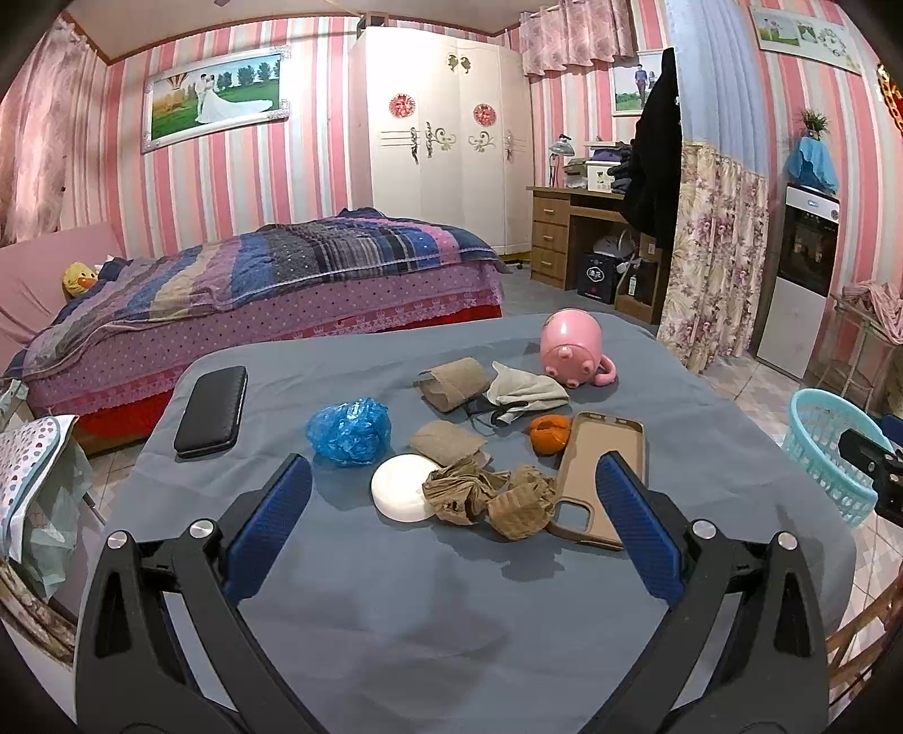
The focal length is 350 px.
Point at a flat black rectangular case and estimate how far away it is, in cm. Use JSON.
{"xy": [212, 409], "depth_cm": 33.4}
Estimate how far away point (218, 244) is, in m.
1.828
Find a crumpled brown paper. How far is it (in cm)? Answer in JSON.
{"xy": [488, 497], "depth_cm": 21.8}
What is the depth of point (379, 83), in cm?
197.1
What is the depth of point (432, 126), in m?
2.315
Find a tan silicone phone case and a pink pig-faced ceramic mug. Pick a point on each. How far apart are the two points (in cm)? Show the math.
Tan silicone phone case: pixel (585, 461), depth ≈ 28.5 cm
Pink pig-faced ceramic mug: pixel (570, 347), depth ≈ 36.9 cm
Difference across the image ≈ 10.5 cm
Depth difference = 36.9 - 28.5 = 8.4 cm
Distance = √(difference across the image² + depth difference²) = √(10.5² + 8.4²) = 13.4 cm
